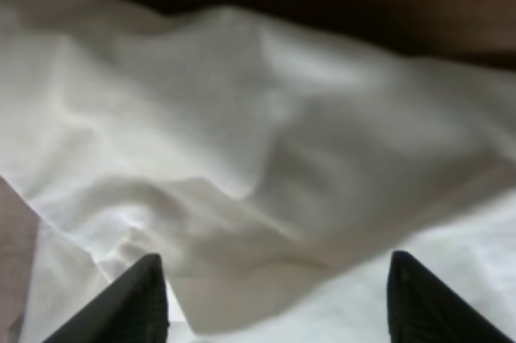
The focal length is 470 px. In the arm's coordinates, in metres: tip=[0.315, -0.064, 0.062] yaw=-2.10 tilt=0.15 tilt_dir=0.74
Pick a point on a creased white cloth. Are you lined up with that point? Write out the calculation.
Creased white cloth: at (218, 138)
Going straight down, the gripper lands at: (303, 157)
Error right in the picture: about -0.021 m
Error up in the picture: about 0.011 m
Picture right, in the arm's axes = (cos(yaw), sin(yaw)) = (cos(-2.10), sin(-2.10)) = (-0.505, -0.863)
Picture up, in the arm's axes = (-sin(yaw), cos(yaw)) = (0.863, -0.505)
Move = error right * picture right + error up * picture up = -0.021 * (-0.505, -0.863) + 0.011 * (0.863, -0.505) = (0.020, 0.013) m
New position = tip + move = (0.315, -0.064) + (0.020, 0.013) = (0.335, -0.051) m
Length of the move = sqrt(0.020^2 + 0.013^2) = 0.024 m
Lined up (within 0.02 m)? 0.024 >= 0.02, so no
